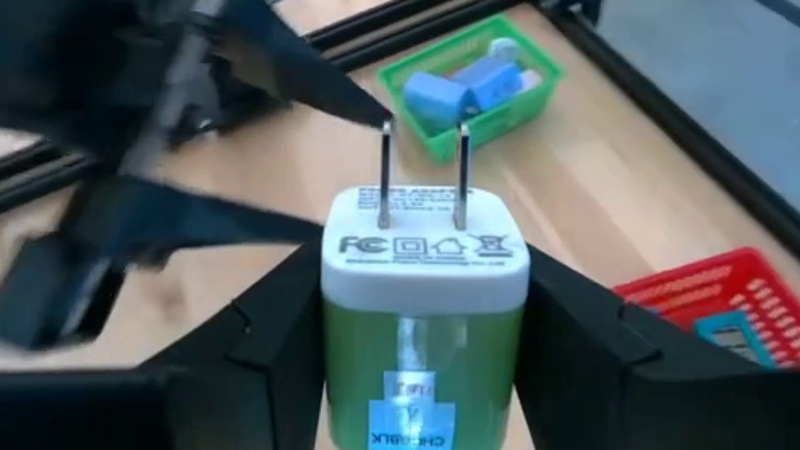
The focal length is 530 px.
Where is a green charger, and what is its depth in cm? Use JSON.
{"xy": [423, 254], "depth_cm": 7.9}
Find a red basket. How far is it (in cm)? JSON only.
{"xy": [729, 284], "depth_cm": 37.9}
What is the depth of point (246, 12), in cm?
18.8
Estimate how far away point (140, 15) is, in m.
0.179
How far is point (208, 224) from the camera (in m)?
0.176
